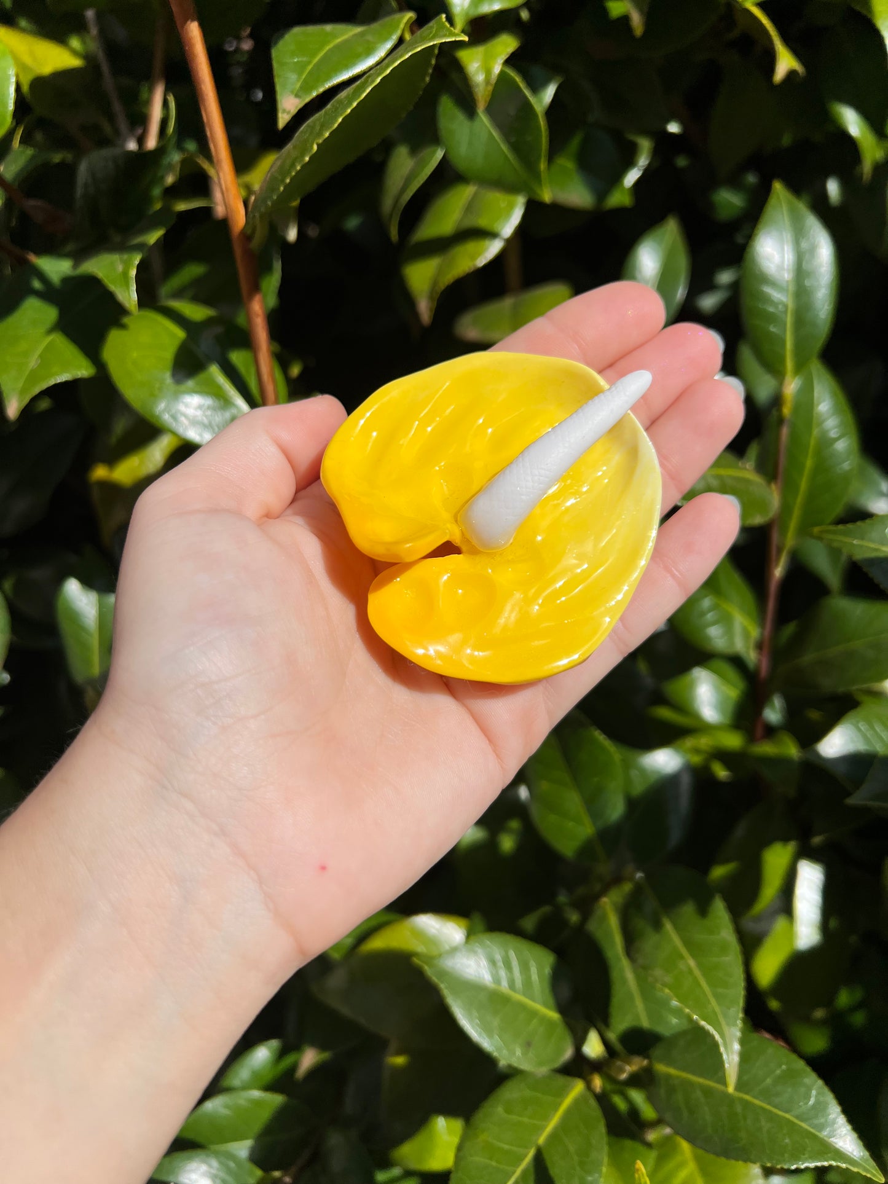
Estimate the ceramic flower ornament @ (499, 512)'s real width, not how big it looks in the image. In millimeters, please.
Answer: ~92 millimeters
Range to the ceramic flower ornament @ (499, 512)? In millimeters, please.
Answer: ~308 millimeters
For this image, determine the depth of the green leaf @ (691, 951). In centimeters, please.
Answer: ~30 centimeters
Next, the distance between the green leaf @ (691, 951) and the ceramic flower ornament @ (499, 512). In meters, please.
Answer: ~0.13 meters
